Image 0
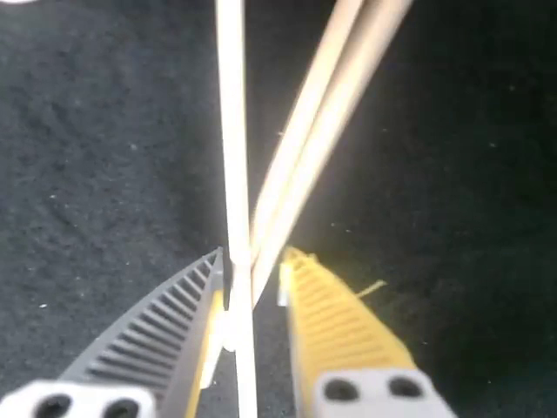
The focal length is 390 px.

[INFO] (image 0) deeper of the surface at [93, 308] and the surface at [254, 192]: the surface at [93, 308]
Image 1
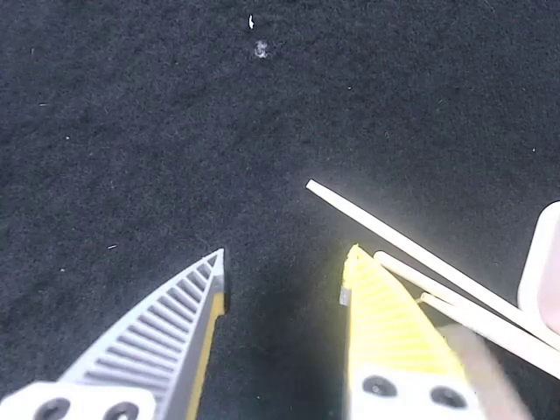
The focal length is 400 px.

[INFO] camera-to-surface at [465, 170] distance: 0.199 meters
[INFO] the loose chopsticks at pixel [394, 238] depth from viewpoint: 0.181 meters
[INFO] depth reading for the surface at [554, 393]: 0.160 meters
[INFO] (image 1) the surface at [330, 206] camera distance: 0.183 meters
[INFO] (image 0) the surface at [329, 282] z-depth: 0.112 meters
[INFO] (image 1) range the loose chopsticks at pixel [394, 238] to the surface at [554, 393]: 0.088 meters
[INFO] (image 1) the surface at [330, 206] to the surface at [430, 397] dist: 0.114 meters
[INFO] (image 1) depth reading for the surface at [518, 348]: 0.156 meters
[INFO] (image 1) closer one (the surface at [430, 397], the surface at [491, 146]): the surface at [430, 397]
